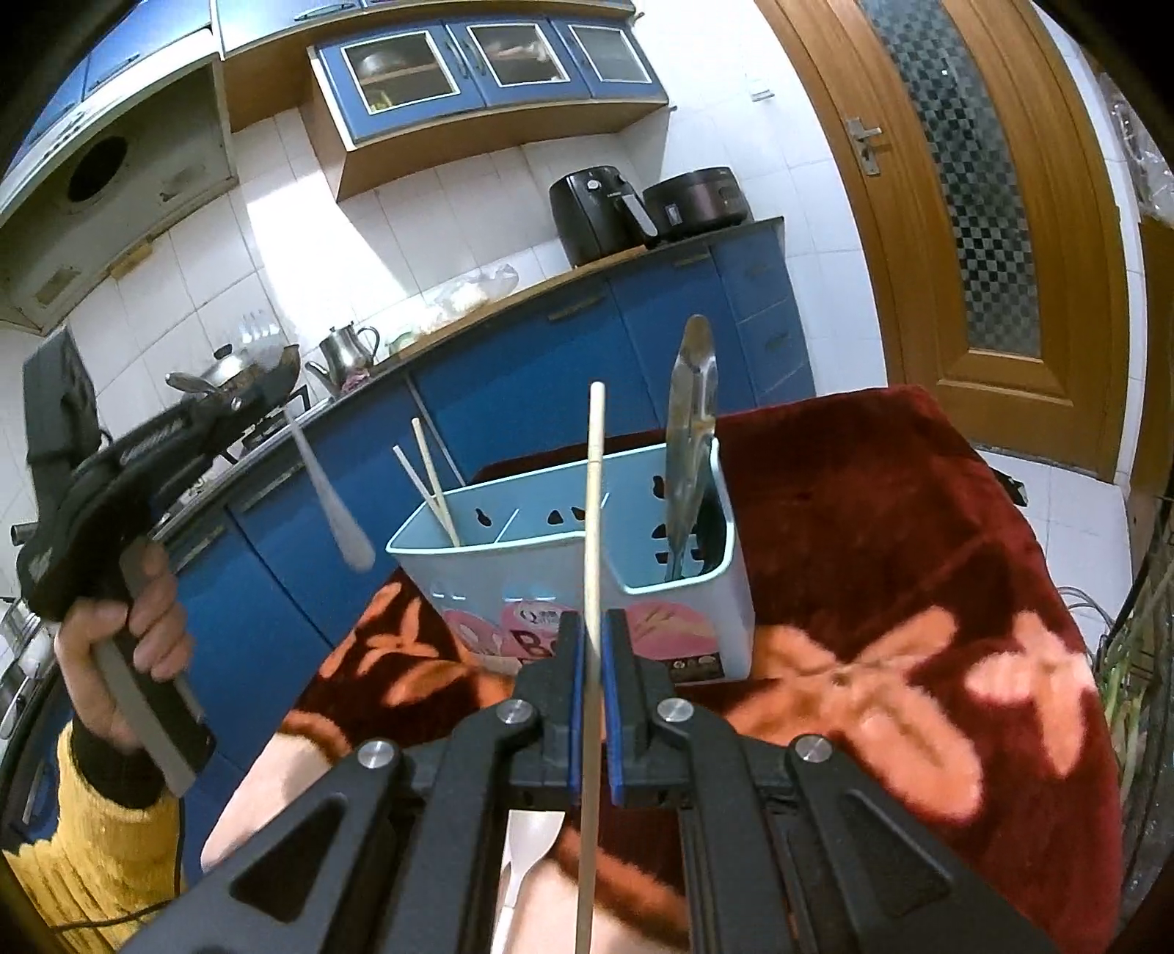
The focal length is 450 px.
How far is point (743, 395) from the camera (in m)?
1.212
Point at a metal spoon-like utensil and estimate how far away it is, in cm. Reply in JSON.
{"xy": [690, 410], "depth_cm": 19.5}
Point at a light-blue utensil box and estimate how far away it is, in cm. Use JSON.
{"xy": [538, 574], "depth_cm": 20.5}
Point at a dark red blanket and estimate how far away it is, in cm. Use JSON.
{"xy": [881, 528], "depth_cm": 24.9}
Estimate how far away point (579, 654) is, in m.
0.099
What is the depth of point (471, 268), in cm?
117.3
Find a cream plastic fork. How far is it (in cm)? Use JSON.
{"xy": [525, 852], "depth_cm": 16.5}
